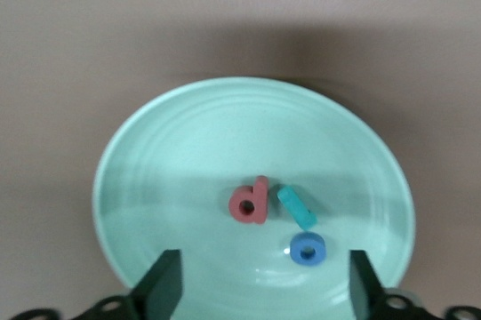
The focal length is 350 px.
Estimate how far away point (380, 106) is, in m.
0.210
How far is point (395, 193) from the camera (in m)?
0.206
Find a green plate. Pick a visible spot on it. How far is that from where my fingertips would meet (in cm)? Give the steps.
Where the fingertips would meet: at (265, 262), depth ≈ 16.4 cm
Green plate: at (179, 146), depth ≈ 21.5 cm
Ahead = object depth - fingertip depth = 21.5 - 16.4 = 5.1 cm
Right of the fingertips ≈ -5.7 cm
Down from the fingertips ≈ -5.3 cm
Total distance = √(ahead² + right² + down²) = √(5.1² + (-5.7)² + (-5.3)²) = 9.3 cm
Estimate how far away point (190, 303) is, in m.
0.249
